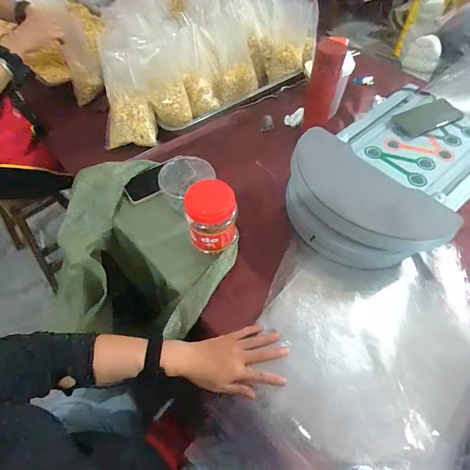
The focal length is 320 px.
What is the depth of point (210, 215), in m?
0.56
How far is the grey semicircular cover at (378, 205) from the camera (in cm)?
61.6
